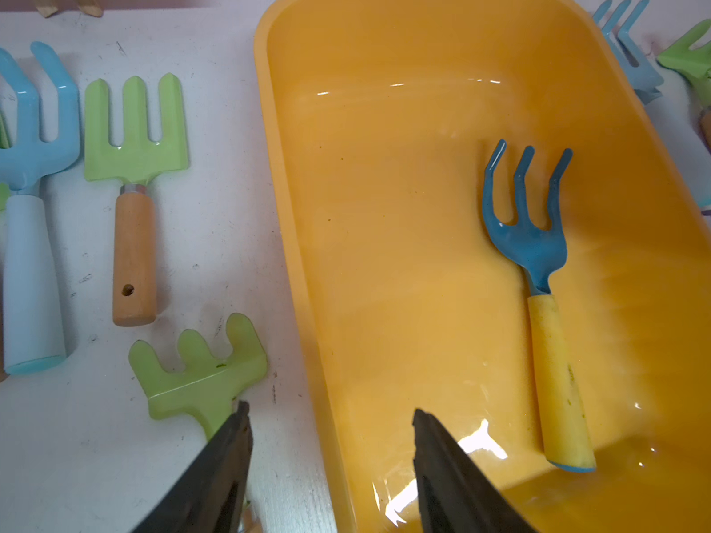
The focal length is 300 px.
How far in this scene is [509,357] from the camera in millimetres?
227

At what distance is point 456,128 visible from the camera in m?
0.271

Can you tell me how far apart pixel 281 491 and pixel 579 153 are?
0.317 m

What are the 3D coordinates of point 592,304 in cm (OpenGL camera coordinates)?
(18.3, -2.8, -25.1)

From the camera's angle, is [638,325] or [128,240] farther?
[638,325]

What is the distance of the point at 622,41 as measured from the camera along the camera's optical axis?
0.344m

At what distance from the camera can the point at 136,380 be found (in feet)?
0.572

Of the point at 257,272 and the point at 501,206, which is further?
the point at 501,206

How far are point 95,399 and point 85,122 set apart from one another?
0.616ft

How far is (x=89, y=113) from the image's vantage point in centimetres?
20.4

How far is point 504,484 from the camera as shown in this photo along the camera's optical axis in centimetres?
20.5

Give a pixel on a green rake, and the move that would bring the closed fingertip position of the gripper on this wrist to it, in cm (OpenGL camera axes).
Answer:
(202, 374), offset (-8.7, -1.4, -8.2)

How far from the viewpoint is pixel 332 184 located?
232mm

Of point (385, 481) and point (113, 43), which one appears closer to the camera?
point (385, 481)

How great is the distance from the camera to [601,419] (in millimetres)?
230

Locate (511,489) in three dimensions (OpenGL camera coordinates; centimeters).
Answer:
(10.0, -13.5, -20.5)

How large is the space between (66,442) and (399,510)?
0.200m

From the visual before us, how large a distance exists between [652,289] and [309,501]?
267 mm
